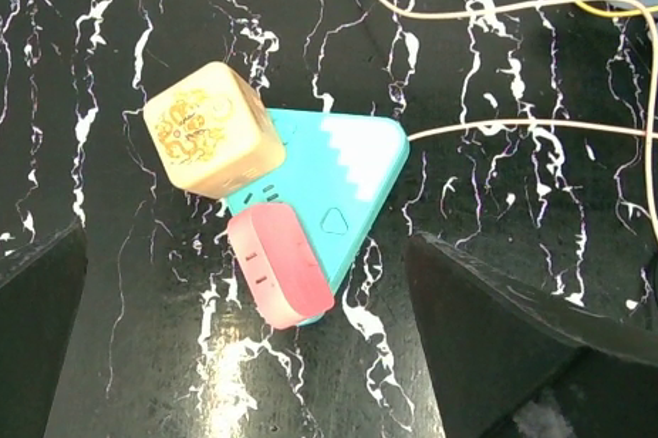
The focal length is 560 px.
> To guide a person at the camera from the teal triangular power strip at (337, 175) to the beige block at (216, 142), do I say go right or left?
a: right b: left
b: left
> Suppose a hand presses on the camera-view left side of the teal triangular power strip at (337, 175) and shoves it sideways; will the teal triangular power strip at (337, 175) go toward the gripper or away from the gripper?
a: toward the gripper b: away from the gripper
b: away from the gripper
